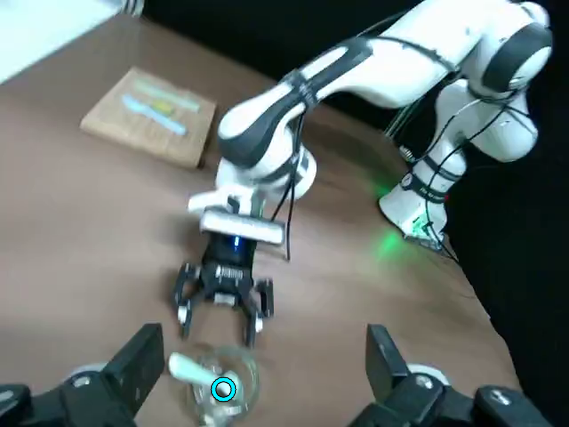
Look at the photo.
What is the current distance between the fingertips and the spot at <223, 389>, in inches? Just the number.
11.7
